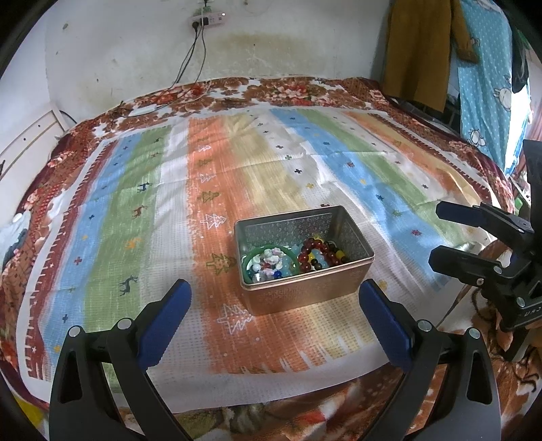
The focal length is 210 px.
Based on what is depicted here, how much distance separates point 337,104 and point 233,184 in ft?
2.71

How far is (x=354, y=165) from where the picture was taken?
0.48m

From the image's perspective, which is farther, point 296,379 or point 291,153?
point 291,153

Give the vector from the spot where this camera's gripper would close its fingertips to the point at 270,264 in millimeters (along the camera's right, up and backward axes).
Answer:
(-5, -18, -141)

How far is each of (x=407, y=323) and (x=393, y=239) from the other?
0.969ft

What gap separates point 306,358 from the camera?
0.18 m

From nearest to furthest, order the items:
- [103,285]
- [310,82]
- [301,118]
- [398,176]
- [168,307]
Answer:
[168,307]
[103,285]
[398,176]
[301,118]
[310,82]

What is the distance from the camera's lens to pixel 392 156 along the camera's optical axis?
1.784ft

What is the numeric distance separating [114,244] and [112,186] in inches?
8.18

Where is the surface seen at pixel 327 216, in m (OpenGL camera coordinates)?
(0.070, 0.010, -0.268)

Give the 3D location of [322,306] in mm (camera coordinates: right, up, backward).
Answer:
(58, -100, -235)

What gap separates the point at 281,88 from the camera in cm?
90.1

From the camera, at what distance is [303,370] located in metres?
0.17

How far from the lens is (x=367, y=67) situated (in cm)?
103.7

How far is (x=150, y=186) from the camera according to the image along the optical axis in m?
0.39

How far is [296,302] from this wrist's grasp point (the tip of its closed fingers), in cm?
10.7

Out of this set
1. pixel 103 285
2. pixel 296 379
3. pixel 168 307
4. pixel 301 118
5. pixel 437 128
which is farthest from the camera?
pixel 437 128

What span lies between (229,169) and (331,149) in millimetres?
277

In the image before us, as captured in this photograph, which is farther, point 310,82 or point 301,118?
point 310,82

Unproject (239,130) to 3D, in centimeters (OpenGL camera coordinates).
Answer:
(-11.0, 29.0, -59.2)

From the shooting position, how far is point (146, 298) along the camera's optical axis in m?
0.22

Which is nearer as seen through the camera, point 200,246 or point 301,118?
point 200,246

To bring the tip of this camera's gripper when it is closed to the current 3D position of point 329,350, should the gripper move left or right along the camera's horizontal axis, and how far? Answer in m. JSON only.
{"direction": "right", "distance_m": 0.058}

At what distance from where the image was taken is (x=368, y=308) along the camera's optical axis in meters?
0.09

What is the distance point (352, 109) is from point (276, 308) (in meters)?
1.02

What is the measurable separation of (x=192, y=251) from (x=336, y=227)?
20.7 cm

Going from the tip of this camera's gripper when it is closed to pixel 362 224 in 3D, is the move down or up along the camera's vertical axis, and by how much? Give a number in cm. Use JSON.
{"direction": "up", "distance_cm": 3.4}
